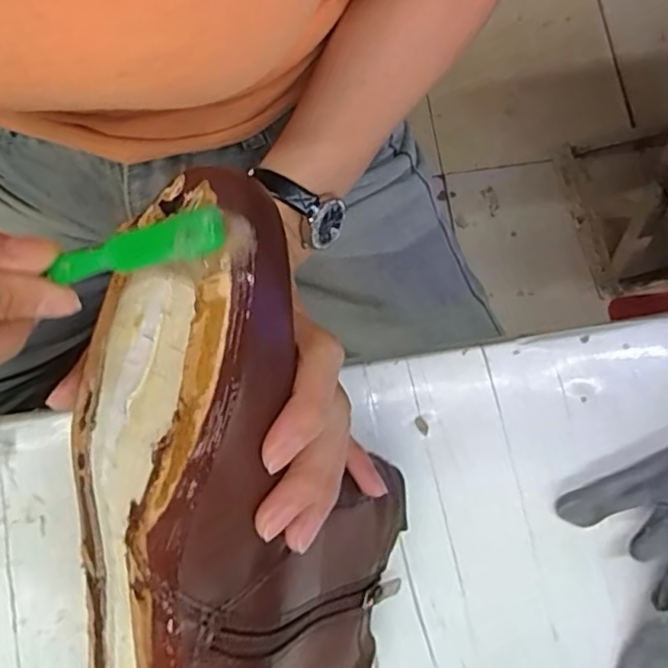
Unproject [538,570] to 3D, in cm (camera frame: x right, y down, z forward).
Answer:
(11.3, 12.3, 36.5)

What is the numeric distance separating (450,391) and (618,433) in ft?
0.323

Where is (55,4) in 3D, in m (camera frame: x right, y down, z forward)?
(-0.086, -0.102, 0.173)

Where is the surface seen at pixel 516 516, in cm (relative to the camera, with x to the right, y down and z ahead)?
(10.2, 9.5, 36.5)

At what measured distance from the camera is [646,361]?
1.197 ft

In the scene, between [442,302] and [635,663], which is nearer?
[635,663]

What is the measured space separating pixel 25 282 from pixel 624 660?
348 millimetres

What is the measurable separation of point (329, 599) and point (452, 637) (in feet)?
0.364

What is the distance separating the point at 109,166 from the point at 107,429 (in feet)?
0.587

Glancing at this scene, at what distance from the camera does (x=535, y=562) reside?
365 mm

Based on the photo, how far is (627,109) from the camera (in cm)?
117.2

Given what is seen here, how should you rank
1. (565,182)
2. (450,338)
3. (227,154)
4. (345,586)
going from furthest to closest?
(565,182), (450,338), (227,154), (345,586)

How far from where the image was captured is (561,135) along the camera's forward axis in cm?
119.5

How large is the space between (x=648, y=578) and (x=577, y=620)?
44 mm

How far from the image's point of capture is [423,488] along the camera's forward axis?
0.365 m

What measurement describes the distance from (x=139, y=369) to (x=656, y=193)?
0.936 metres

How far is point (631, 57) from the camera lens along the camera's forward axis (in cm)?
127.8

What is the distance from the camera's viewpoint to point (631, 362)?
1.201 ft

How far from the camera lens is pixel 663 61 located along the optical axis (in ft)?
4.007

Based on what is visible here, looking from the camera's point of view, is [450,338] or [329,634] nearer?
[329,634]

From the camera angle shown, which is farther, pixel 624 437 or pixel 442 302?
pixel 442 302

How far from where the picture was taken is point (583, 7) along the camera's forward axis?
1188 millimetres

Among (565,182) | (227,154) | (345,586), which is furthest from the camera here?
(565,182)
